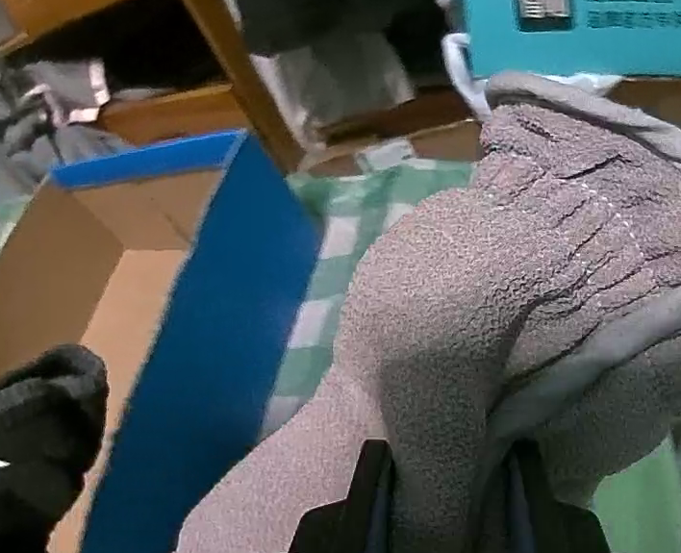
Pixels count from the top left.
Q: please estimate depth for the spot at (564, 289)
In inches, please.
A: 3.9 inches
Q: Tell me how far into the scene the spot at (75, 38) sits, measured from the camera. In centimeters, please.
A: 108.4 centimeters
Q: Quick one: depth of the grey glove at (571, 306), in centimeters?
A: 9.8 centimeters
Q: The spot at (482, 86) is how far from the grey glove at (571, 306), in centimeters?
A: 49.0 centimeters
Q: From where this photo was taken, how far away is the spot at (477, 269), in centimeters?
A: 10.5 centimeters
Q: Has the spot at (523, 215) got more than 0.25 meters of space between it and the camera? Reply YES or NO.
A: NO
